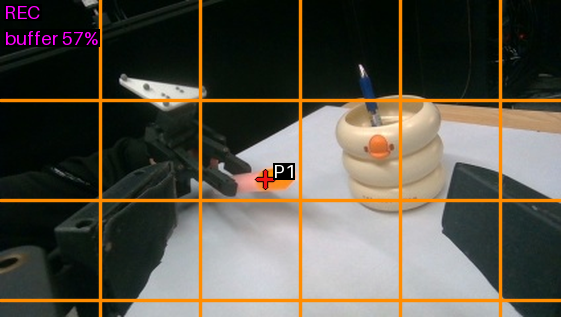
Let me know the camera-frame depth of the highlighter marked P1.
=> 11.8 in
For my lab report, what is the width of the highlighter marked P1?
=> 0.9 in
